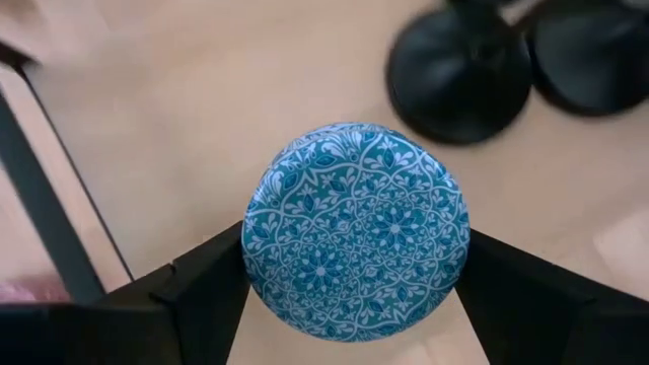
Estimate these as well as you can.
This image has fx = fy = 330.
1. From this vantage point, how far off is the spot at 610,17, in cm? A rough figure will do. Just the number.
14
2. From this vantage point, how far off is the spot at 306,49, in cm? A rough figure will do. Just the number.
15
3. From this vantage point, how far off is the spot at 392,301, in cm? A rough figure will do. Just the number.
8
